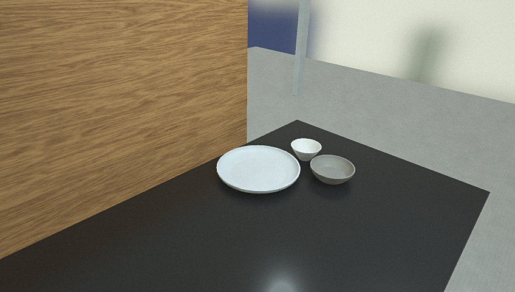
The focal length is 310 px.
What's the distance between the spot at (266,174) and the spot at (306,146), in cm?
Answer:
19
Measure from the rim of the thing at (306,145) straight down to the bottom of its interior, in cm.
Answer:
4
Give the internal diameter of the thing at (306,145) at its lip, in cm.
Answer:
9
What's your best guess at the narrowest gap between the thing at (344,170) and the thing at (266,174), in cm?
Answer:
3
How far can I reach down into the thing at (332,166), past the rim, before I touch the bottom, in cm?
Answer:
3
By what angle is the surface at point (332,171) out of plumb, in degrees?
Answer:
90
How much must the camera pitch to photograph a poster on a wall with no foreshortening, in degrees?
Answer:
29
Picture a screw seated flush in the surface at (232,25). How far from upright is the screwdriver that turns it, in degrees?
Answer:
90
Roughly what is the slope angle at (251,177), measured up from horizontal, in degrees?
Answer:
0
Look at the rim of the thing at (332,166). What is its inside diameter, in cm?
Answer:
12
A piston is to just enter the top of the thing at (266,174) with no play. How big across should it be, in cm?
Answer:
24
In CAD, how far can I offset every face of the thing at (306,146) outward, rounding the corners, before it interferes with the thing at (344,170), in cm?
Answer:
1
